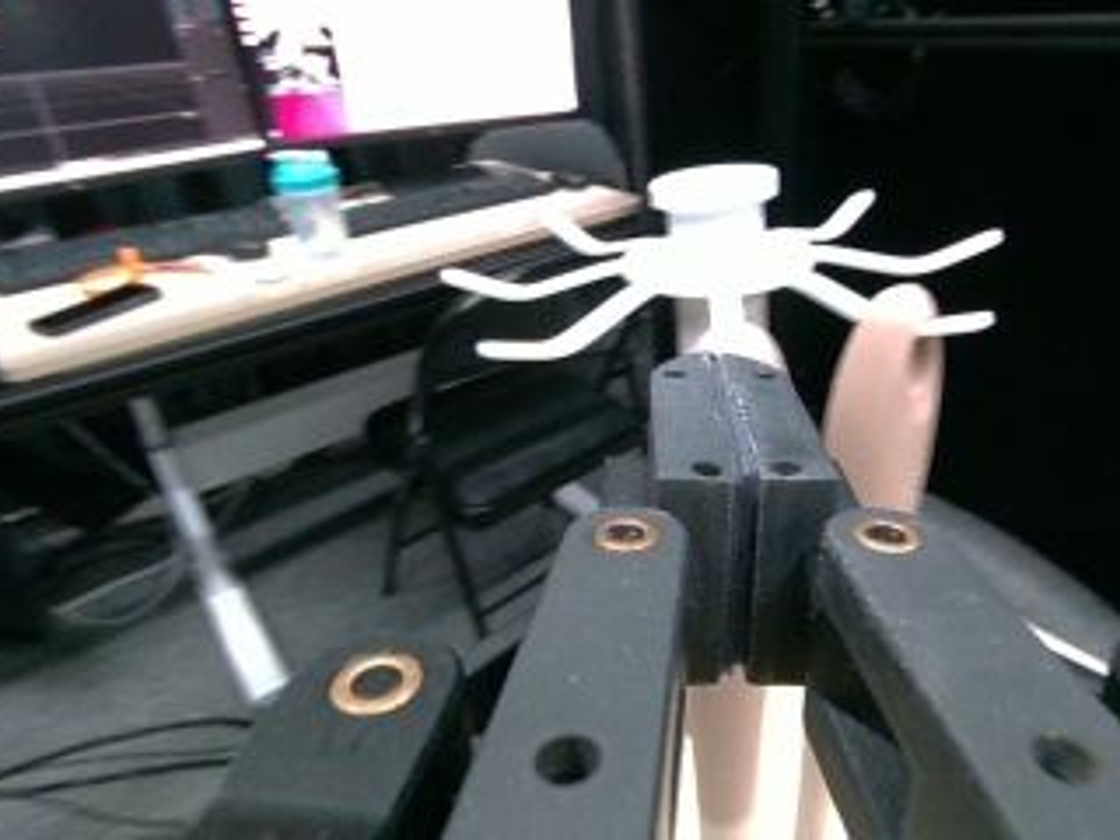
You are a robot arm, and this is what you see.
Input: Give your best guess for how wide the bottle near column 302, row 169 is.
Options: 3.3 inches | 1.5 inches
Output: 3.3 inches
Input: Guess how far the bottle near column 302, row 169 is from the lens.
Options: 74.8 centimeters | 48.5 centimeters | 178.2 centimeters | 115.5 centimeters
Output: 115.5 centimeters
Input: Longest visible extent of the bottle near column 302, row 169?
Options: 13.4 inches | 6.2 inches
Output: 6.2 inches
